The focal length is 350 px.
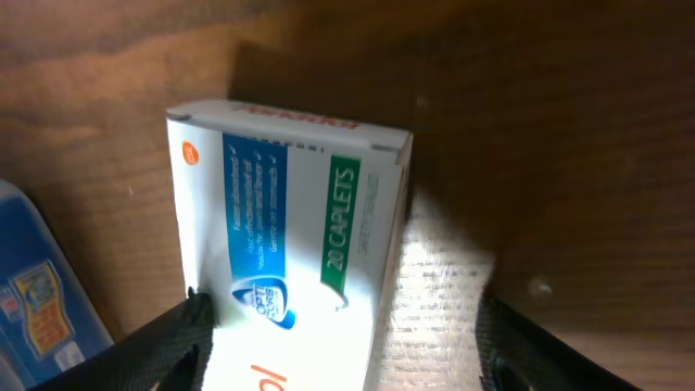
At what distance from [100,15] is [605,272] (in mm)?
145

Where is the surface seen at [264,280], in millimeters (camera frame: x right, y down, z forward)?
(-19, 21, 84)

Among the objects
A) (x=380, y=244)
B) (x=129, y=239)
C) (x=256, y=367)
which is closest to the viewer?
(x=380, y=244)

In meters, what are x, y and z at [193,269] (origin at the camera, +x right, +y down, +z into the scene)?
(-0.039, 0.019, 0.090)

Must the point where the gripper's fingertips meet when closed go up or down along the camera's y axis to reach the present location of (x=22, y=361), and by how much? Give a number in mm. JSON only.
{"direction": "down", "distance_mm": 22}

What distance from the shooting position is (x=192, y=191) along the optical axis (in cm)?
7.9

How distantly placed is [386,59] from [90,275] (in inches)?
5.51

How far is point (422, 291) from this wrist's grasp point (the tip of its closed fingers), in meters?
0.024

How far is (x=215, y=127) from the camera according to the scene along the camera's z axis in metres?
0.071

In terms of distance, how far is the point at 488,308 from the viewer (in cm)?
8.9

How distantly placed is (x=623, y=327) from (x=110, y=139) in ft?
0.502

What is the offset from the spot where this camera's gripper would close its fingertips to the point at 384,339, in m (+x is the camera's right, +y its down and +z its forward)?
(0.013, 0.010, 0.013)

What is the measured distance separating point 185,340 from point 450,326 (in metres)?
0.070

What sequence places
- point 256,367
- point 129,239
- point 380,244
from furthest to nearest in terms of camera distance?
point 129,239 > point 256,367 > point 380,244

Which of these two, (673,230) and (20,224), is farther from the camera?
(20,224)

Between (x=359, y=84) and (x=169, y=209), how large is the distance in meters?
0.074

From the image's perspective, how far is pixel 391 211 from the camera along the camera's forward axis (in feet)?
0.224

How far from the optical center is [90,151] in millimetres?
114

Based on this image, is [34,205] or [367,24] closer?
[367,24]

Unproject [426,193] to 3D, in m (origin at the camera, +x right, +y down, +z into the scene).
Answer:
(0.020, 0.000, 0.088)

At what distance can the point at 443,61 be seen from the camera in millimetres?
76

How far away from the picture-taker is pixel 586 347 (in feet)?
0.297

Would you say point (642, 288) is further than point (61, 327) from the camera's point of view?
No

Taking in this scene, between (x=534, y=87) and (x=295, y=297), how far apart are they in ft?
0.229

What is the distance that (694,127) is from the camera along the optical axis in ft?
0.222

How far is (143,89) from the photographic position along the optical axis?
0.100m

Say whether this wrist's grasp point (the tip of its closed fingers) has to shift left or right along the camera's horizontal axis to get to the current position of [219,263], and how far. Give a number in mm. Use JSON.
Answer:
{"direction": "left", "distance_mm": 30}
